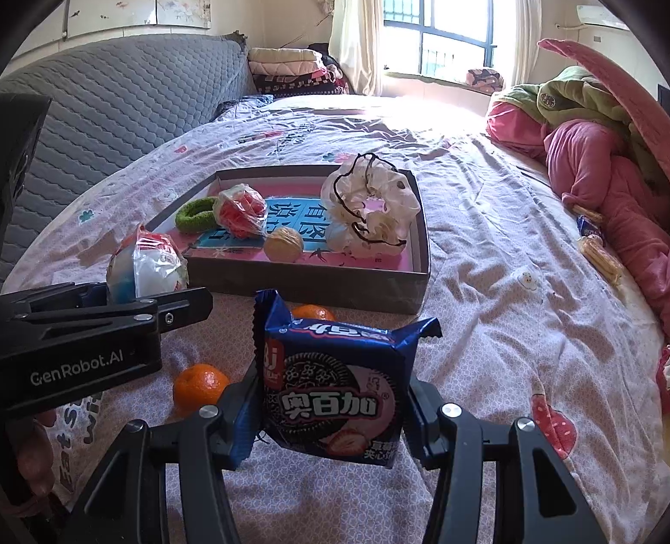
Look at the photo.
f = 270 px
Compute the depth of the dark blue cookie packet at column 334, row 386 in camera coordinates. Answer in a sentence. It's 3.3 inches away.
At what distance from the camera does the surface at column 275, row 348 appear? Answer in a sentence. It's 3.4 inches away.
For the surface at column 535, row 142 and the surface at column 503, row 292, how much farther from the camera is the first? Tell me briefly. 14.7 inches, approximately.
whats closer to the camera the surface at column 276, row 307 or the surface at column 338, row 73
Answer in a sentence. The surface at column 276, row 307 is closer.
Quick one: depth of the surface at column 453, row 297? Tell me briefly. Somewhere near 7.9 inches.
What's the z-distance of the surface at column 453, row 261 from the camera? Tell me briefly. 9.1 inches from the camera.
